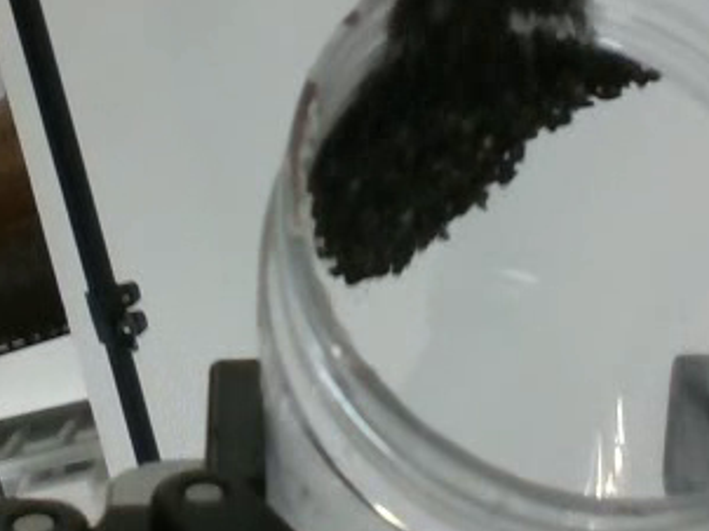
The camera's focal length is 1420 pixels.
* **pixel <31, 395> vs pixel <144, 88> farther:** Pixel <31, 395>
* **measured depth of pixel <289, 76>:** 35.0 inches
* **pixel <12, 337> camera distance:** 70.3 inches
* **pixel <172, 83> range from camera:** 35.4 inches
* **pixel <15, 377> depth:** 140.9 inches
